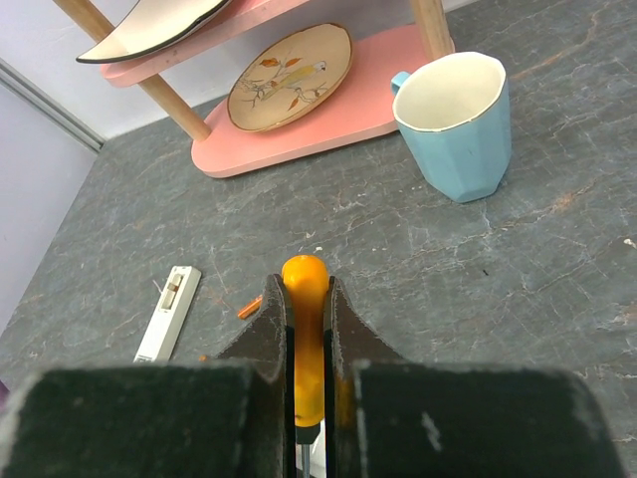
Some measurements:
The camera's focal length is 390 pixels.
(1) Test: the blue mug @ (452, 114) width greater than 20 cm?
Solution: Nope
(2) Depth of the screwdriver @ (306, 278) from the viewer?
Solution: 12.5 cm
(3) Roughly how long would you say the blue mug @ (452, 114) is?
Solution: 12.2 cm
